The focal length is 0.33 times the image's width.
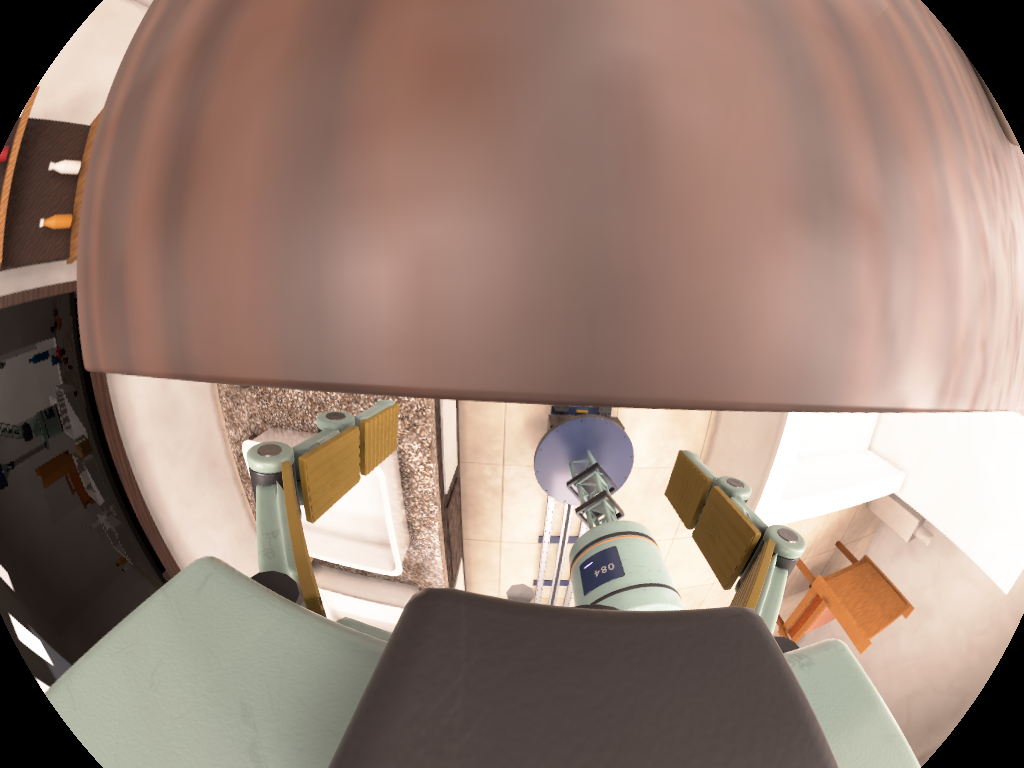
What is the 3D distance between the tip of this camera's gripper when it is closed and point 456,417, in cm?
155.8

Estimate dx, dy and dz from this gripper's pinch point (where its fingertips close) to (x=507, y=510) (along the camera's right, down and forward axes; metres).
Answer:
(-0.042, 0.727, 1.756)

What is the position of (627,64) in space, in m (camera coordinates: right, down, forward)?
(0.013, -0.037, 0.025)

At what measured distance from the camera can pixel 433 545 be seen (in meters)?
0.985

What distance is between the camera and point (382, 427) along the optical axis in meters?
0.181

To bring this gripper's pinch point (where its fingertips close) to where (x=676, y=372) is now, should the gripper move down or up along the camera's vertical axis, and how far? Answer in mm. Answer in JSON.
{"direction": "up", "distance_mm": 43}

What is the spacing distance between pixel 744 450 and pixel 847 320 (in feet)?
6.077

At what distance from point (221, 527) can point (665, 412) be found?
3.284 m

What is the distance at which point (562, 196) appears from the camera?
3.0 cm

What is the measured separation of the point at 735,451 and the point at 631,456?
0.625 m

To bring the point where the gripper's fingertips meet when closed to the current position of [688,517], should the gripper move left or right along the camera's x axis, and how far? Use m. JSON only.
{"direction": "right", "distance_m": 0.082}

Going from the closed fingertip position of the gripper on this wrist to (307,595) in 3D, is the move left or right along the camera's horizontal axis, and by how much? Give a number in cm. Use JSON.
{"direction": "left", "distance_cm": 6.1}

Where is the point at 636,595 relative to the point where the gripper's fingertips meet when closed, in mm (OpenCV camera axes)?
(280, 460, 456)

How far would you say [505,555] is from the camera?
81.48 inches

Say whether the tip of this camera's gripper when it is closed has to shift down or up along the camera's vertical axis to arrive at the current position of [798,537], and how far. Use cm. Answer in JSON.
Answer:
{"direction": "down", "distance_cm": 2.2}

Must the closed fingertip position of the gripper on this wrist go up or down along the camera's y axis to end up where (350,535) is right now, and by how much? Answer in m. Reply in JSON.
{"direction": "down", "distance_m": 0.475}

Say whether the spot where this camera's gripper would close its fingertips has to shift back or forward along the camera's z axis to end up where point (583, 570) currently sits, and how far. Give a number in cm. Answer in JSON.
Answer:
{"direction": "forward", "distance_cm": 62.9}

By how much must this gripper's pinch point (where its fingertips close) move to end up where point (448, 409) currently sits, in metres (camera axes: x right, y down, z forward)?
(-0.294, 0.071, 1.267)

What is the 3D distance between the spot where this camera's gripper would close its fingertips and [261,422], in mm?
1086

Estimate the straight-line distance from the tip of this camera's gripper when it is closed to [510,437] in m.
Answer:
1.634
